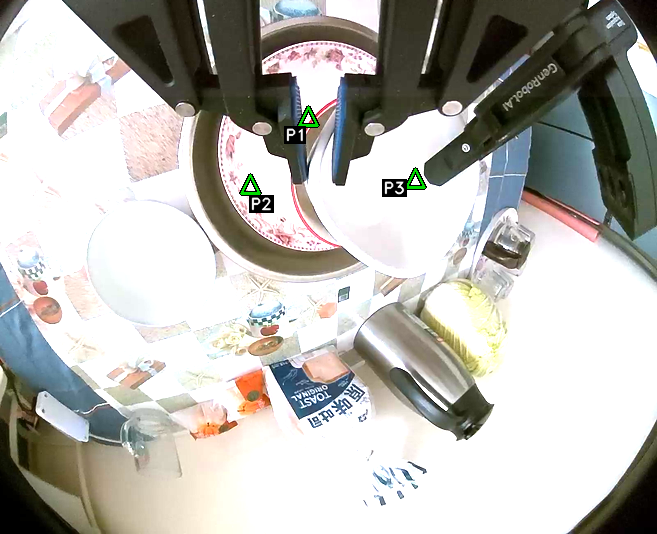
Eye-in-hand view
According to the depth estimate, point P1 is twenty centimetres from the camera.
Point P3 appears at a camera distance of seventeen centimetres.
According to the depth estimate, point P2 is twenty centimetres from the camera.
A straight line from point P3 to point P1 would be eleven centimetres long.
